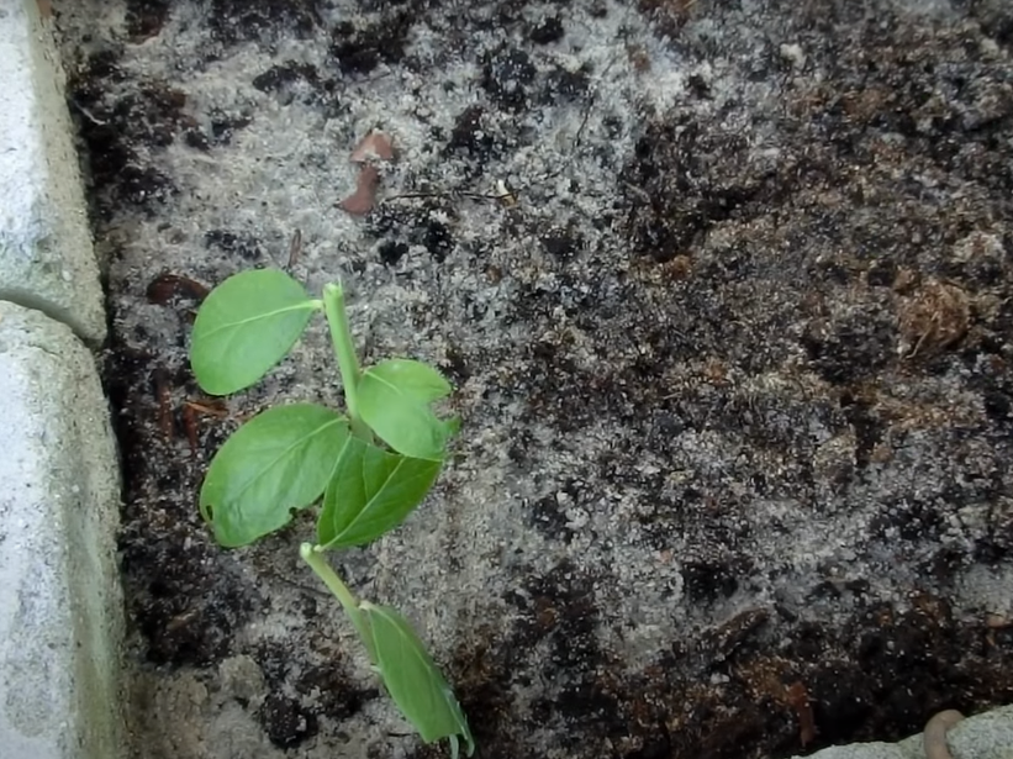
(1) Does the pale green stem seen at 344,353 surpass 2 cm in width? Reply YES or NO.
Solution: NO
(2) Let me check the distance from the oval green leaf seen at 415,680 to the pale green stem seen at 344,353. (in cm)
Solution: 15.4
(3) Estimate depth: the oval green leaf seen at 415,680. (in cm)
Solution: 84.6
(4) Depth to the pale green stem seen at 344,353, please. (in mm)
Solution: 832
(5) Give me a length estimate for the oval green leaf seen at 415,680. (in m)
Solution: 0.085
